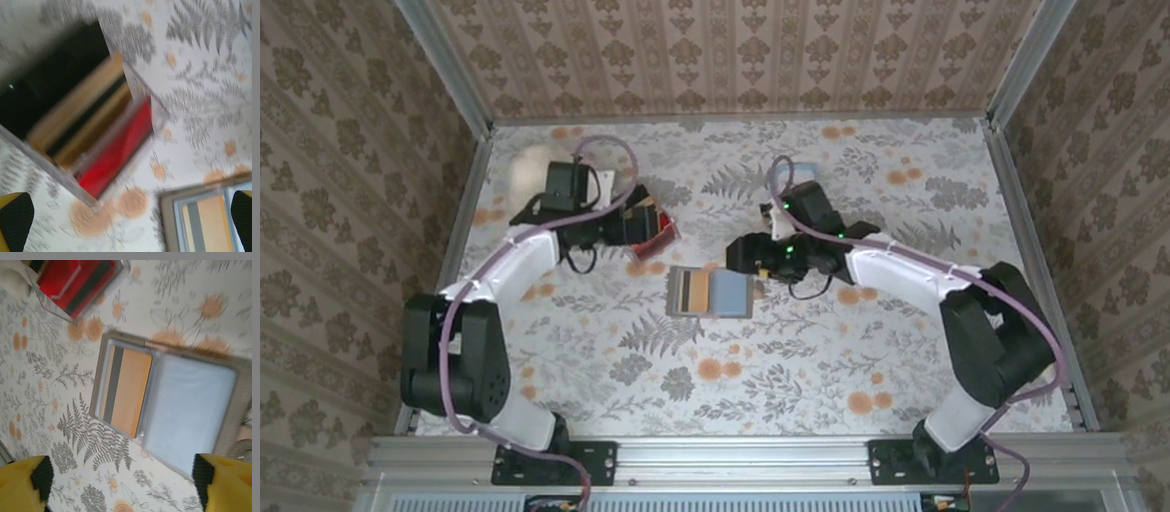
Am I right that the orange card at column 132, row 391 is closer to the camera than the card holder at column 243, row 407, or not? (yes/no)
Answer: no
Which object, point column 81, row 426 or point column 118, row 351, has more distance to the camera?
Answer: point column 81, row 426
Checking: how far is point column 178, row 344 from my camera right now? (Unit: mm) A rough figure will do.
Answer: 181 mm
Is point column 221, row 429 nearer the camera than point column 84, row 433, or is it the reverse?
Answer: point column 221, row 429
